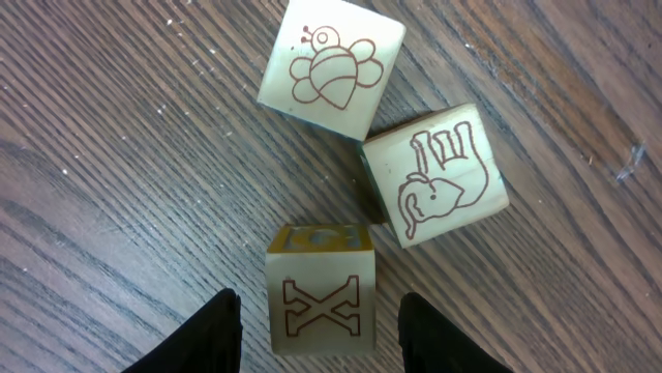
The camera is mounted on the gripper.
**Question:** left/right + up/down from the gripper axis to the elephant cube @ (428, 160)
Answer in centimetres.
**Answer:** right 2.6; up 4.1

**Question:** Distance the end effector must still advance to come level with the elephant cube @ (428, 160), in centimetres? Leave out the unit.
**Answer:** 0.8

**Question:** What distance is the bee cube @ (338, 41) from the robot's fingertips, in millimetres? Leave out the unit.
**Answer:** 71

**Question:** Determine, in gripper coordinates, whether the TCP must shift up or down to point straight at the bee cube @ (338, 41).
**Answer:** up

